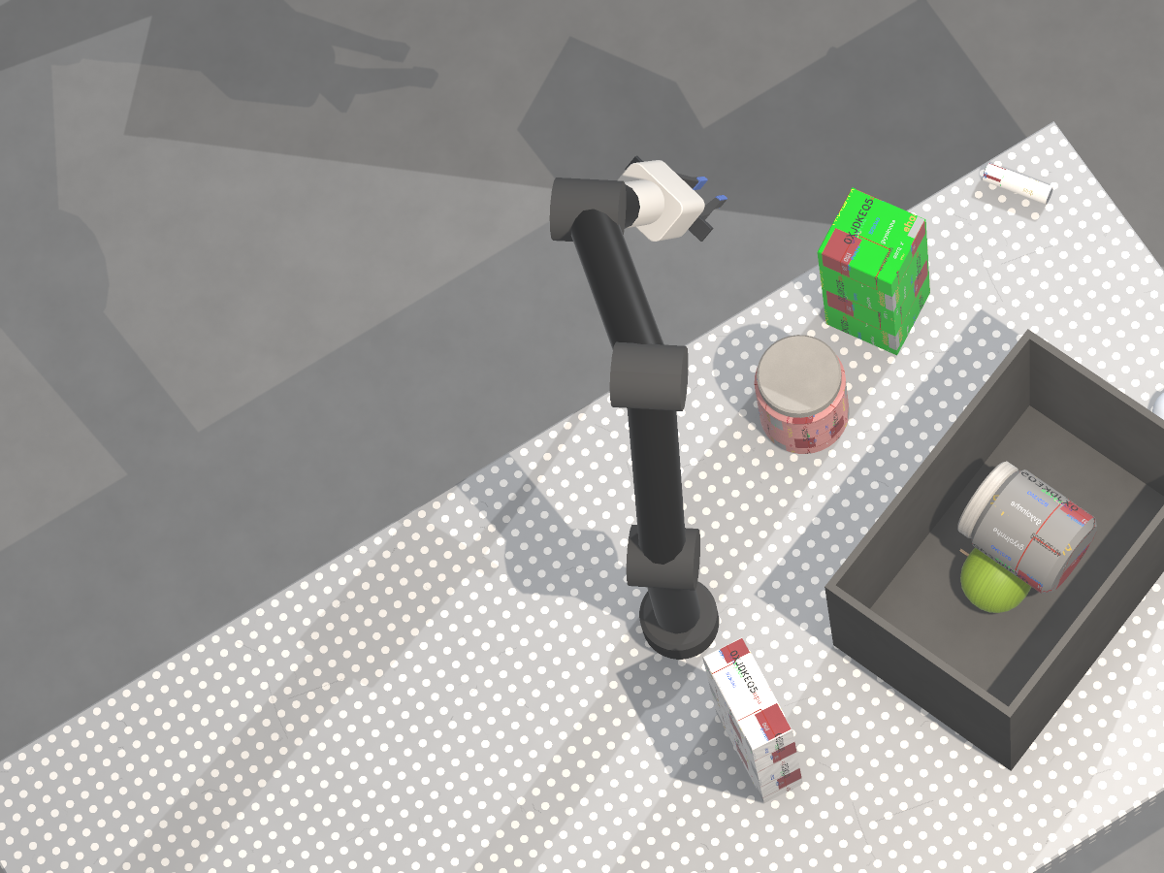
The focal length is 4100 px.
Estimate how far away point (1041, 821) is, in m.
3.66
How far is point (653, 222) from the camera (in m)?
3.64
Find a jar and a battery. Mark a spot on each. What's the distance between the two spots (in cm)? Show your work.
Jar: at (1027, 527), depth ≈ 361.0 cm
Battery: at (1018, 183), depth ≈ 386.2 cm
Gap across the image ≈ 31.9 cm
Depth gap = 386.2 - 361.0 = 25.2 cm
Straight-line distance = √(gap across the image² + depth gap²) = √(31.9² + 25.2²) = 40.7 cm
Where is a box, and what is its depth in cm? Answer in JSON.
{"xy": [753, 720], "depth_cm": 354.2}
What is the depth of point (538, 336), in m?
4.66
